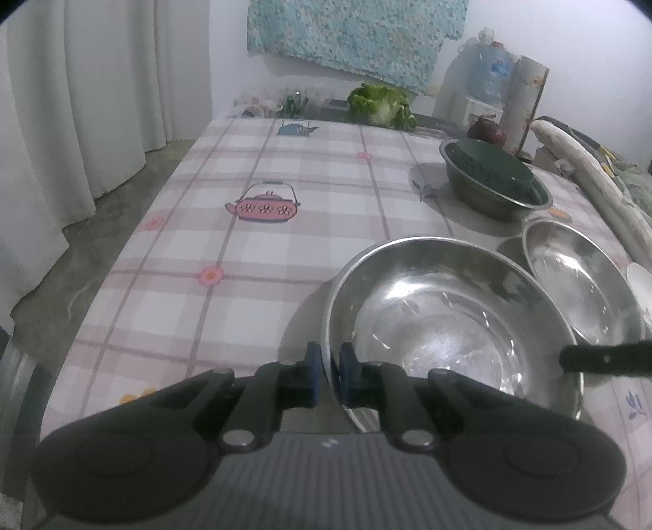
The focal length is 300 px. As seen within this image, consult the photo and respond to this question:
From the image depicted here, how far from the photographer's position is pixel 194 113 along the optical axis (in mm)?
1393

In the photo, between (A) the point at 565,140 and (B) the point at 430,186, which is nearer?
(B) the point at 430,186

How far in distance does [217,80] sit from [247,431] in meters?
1.803

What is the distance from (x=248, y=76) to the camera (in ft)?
5.590

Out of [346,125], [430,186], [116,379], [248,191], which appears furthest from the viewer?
[346,125]

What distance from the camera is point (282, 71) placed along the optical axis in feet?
5.591

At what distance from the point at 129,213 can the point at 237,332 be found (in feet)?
3.763

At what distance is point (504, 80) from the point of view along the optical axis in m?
1.399

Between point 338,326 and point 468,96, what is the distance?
6.679ft

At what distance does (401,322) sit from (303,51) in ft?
6.707

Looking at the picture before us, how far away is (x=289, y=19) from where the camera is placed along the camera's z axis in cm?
139.7

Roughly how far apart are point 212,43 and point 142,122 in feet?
1.829

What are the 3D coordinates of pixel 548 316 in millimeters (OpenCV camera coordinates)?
(158, 28, 177)

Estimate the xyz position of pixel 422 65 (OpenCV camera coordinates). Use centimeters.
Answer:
(62.1, -140.7, 159.4)

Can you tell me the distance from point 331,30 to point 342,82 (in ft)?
1.275

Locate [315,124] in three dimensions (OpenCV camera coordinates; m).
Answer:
(-0.022, -0.258, 0.470)

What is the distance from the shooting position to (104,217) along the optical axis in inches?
39.06

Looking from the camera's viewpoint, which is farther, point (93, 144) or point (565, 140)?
point (93, 144)

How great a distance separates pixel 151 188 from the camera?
114.4 cm

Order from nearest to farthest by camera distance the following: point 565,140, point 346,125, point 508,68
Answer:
1. point 346,125
2. point 565,140
3. point 508,68

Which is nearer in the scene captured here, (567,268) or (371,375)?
(371,375)

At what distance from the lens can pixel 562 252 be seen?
30.6cm

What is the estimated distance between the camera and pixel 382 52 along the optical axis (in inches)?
61.65
